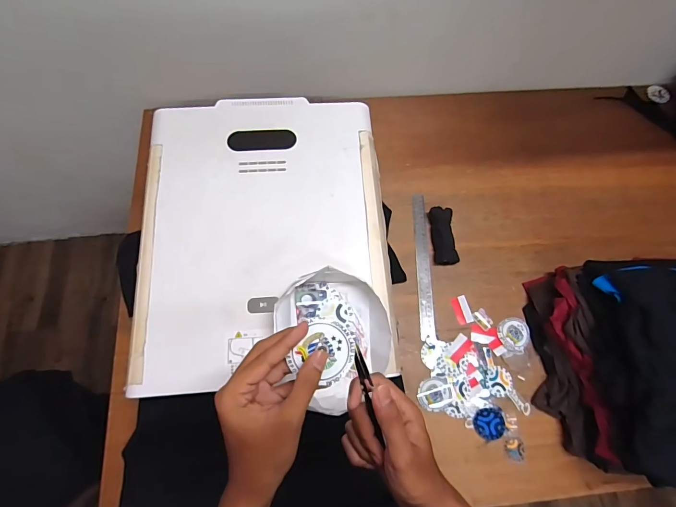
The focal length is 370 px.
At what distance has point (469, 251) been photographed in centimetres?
78.0

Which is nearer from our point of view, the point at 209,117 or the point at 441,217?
the point at 209,117

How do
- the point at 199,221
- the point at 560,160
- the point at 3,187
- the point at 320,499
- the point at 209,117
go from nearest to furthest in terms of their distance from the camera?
the point at 320,499, the point at 199,221, the point at 209,117, the point at 560,160, the point at 3,187

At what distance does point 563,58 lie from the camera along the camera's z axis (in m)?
0.917

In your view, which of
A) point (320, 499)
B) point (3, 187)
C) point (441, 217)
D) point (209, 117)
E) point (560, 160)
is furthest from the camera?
point (3, 187)

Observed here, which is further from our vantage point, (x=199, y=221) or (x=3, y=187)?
(x=3, y=187)

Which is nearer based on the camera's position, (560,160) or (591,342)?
(591,342)

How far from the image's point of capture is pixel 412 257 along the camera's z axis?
784mm

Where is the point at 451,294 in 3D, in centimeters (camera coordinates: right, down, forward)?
(23.3, 8.5, 76.1)

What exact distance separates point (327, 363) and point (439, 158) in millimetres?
677

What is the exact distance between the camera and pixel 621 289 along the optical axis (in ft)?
1.968

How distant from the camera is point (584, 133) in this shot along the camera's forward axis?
3.032ft

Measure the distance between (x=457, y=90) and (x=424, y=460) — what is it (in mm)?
948

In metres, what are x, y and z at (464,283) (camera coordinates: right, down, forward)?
(0.263, 0.063, 0.766)

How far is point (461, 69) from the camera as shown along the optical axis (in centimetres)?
96.7

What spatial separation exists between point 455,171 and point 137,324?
0.725m

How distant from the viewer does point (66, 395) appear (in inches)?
37.35

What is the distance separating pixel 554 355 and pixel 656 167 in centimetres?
56.3

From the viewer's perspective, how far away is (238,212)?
0.625 metres

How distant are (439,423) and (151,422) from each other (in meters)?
0.498

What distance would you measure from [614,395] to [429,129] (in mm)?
663

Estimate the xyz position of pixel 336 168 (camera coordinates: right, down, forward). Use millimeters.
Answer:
(-3, -150, 655)

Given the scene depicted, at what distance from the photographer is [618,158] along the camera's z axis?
887 mm
